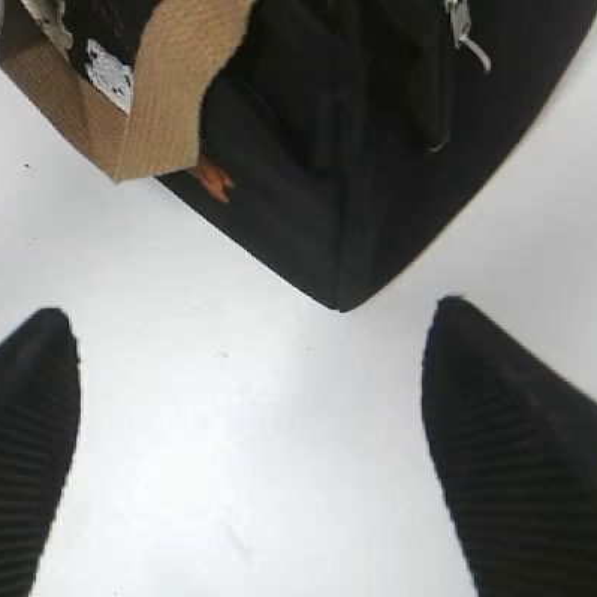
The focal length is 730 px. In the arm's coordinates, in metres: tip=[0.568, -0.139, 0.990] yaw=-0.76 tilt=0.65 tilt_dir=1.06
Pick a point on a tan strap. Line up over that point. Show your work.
Tan strap: pixel (193, 32)
Spot straight below the gripper: (333, 358)
Offset right in the picture ≈ -0.028 m
Offset up in the picture ≈ 0.093 m
Picture right, in the arm's axes = (cos(yaw), sin(yaw)) = (cos(-0.76), sin(-0.76)) = (0.725, -0.689)
Picture up, in the arm's axes = (-sin(yaw), cos(yaw)) = (0.689, 0.725)
Move = offset right × picture right + offset up × picture up = -0.028 × (0.725, -0.689) + 0.093 × (0.689, 0.725) = (0.044, 0.087) m
New position = tip + move = (0.568, -0.139) + (0.044, 0.087) = (0.612, -0.052) m
Length of the move = √(0.044² + 0.087²) = 0.097 m
Lined up already (within 0.02 m)? 0.097 ≥ 0.02, so no
